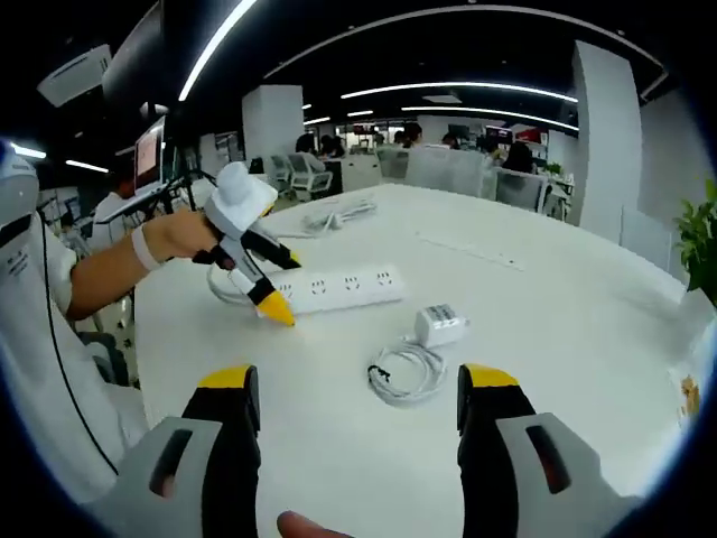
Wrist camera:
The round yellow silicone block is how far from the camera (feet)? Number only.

no round yellow silicone block in view

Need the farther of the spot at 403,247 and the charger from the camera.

spot at 403,247

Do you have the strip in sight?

yes

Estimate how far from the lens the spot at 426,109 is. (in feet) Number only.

14.0

